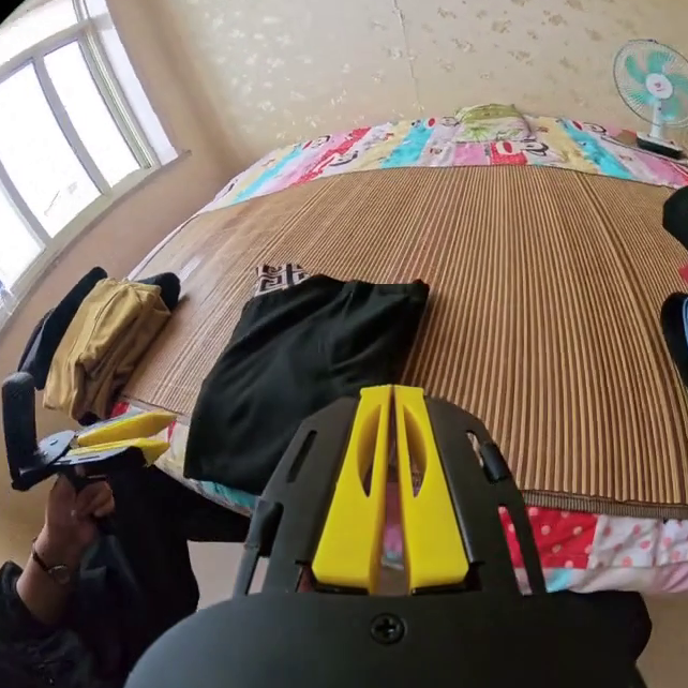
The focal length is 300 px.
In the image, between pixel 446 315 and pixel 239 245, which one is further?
pixel 239 245

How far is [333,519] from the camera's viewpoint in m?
0.064

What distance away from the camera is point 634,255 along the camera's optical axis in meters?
0.357

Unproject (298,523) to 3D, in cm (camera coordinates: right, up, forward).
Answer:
(-1.2, -4.2, 6.4)

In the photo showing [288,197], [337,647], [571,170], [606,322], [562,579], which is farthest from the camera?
[288,197]

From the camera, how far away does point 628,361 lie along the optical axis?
0.248 m

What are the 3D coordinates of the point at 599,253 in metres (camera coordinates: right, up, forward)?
(0.412, 0.173, 0.377)

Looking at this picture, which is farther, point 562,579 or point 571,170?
point 571,170

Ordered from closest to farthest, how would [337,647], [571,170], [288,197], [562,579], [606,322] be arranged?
[337,647], [562,579], [606,322], [571,170], [288,197]

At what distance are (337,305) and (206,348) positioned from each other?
27.0 centimetres

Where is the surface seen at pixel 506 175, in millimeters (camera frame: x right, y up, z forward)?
(397, 457, 653)

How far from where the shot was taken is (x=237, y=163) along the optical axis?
1.873 m

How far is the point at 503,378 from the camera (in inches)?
11.25

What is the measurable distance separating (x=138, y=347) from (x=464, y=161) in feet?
3.255

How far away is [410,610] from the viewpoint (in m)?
0.038

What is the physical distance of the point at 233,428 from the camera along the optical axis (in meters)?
0.340

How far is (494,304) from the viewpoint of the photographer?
0.364m

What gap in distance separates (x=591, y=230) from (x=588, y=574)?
55.8 cm

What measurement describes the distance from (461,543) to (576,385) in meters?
0.291

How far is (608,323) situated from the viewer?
289mm

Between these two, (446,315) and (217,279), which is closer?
(446,315)

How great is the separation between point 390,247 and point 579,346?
0.361 m

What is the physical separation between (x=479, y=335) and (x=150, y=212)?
1.954 m
